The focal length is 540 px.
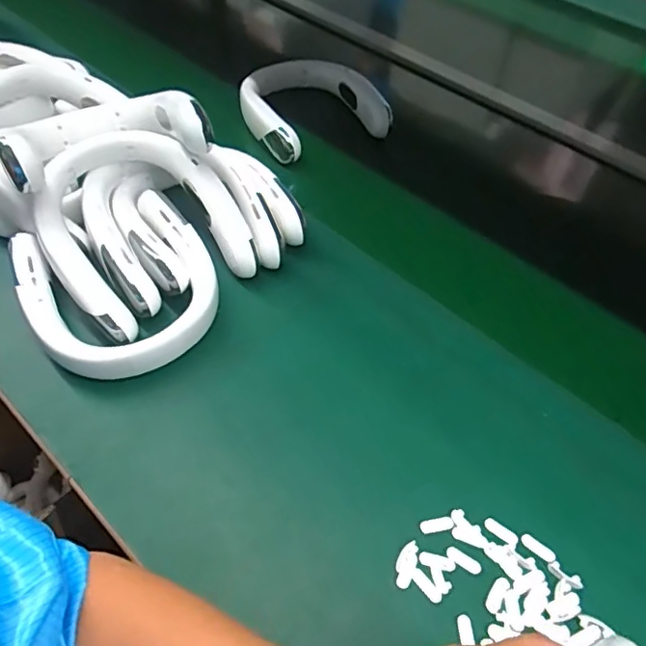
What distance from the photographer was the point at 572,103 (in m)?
1.756

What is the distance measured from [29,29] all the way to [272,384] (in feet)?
2.619

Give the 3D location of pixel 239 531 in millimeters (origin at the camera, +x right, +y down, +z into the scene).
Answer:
(-69, 173, 450)

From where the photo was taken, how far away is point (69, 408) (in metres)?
0.510

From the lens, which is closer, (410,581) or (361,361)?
(410,581)

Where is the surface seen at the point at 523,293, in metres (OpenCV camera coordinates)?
(0.241, -0.035, 0.653)

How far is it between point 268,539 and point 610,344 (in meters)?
0.453

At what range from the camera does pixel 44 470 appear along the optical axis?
105.0 centimetres

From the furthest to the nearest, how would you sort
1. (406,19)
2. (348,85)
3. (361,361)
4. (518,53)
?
(406,19) → (518,53) → (348,85) → (361,361)

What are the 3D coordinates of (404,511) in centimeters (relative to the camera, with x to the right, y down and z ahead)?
(6.9, 16.0, 46.1)

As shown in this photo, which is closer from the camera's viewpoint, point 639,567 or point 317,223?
point 639,567

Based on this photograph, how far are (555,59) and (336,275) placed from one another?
142.1 cm

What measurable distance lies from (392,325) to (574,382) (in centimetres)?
25.1

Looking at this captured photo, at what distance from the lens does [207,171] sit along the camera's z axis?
60.3 cm

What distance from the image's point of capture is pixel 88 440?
48.6 cm

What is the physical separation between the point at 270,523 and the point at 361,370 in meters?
0.168

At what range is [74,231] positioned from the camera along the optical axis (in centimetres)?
58.9

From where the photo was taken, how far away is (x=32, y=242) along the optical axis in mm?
580

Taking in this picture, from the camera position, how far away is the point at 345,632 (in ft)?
1.333

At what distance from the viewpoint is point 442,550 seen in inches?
17.37

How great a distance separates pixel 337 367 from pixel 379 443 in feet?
0.282

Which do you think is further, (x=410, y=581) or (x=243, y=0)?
(x=243, y=0)

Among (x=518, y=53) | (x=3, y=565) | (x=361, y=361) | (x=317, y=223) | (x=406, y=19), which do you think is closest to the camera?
(x=3, y=565)
